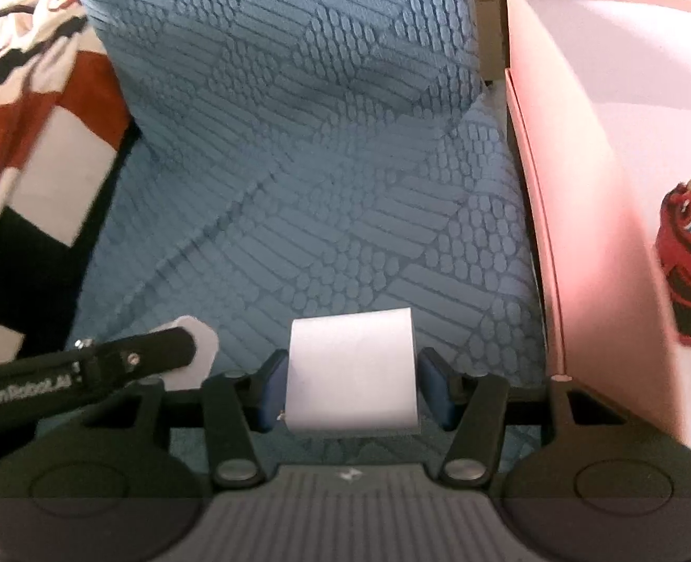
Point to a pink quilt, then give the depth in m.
I don't see a pink quilt.

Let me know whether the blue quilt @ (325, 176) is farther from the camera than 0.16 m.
Yes.

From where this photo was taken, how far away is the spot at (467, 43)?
I'd say 0.265 m.

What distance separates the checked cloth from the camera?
It's about 0.244 m away.

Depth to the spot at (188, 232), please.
It's roughly 0.311 m from the lens.

